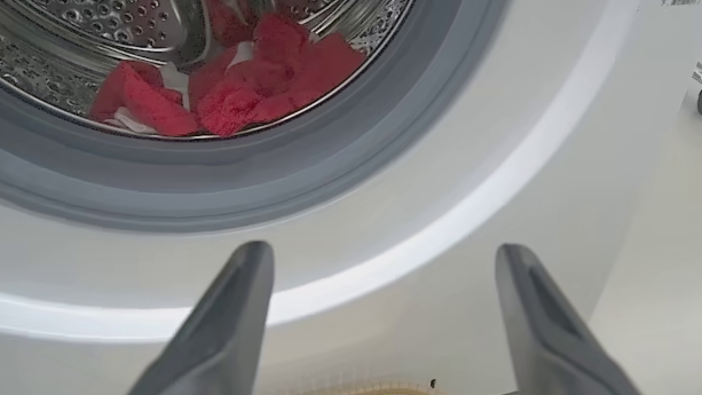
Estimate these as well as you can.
What margin of depth does the point at (395,222) have over the point at (586,66)?
(A) 0.012 m (B) 0.056 m (C) 0.026 m
=> (B) 0.056 m
Give me the depth of the point at (479,104).
(A) 0.312 m (B) 0.632 m
=> (A) 0.312 m
What's the z-distance of the point at (81,237) from the camera?
(A) 0.187 m (B) 0.313 m (C) 0.523 m (D) 0.112 m
=> (B) 0.313 m
